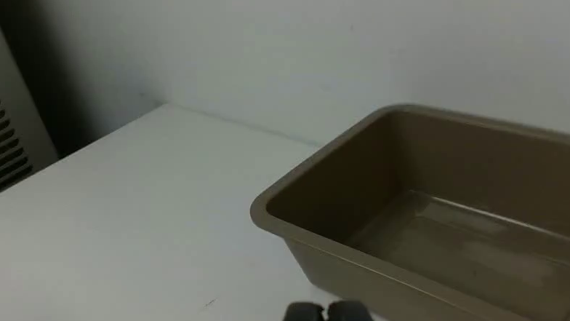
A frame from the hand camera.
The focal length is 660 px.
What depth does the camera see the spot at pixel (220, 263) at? About 0.595 meters
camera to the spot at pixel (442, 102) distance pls About 0.619 meters
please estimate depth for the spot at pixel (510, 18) About 0.526 meters
